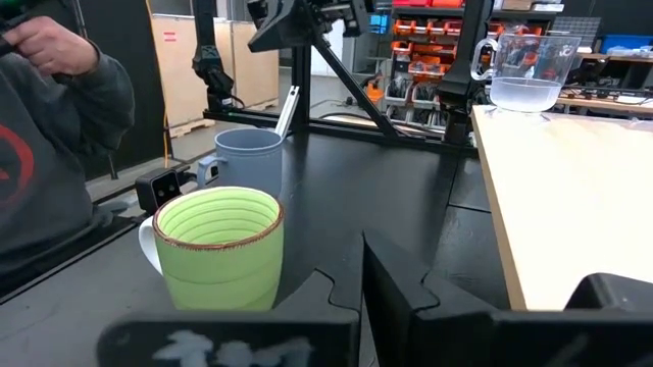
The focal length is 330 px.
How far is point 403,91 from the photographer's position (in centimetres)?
200.4

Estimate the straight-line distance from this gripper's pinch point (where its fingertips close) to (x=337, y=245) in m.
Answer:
0.309

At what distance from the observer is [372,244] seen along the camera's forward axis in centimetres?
9.1

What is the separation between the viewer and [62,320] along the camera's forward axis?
11.81 inches

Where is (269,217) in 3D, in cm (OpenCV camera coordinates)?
(-4.6, 2.7, 26.6)

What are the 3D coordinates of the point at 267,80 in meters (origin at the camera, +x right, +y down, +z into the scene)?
(-0.653, -1.138, 3.620)

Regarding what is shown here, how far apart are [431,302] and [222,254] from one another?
179 mm

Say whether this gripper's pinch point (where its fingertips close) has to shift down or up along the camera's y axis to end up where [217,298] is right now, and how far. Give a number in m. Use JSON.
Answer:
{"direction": "down", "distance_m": 0.061}

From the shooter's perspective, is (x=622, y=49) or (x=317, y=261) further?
(x=622, y=49)

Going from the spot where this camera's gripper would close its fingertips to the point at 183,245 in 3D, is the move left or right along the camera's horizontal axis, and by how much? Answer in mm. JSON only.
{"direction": "left", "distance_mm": 102}

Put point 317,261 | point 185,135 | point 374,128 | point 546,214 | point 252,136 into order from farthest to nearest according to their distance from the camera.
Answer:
1. point 185,135
2. point 374,128
3. point 252,136
4. point 317,261
5. point 546,214

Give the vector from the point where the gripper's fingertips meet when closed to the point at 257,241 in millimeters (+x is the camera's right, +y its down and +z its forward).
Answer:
(-58, 20, 116)

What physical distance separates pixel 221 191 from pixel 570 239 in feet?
0.786

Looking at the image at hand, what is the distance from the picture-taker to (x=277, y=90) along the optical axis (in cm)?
374.7

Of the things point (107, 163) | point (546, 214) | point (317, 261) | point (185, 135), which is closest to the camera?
point (546, 214)

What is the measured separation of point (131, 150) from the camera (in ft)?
7.948

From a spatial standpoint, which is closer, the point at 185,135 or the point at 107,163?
the point at 107,163

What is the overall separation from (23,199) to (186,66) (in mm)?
2712

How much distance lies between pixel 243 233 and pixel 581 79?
316.6 cm

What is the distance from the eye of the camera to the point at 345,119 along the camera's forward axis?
0.922 metres

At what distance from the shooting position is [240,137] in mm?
463

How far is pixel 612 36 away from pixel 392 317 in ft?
11.378

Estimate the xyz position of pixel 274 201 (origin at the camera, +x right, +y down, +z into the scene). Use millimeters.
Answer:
(-42, 14, 265)

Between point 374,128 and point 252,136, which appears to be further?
point 374,128

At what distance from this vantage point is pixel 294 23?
1.257 ft

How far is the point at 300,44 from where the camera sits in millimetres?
396

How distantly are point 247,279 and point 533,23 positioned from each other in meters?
1.867
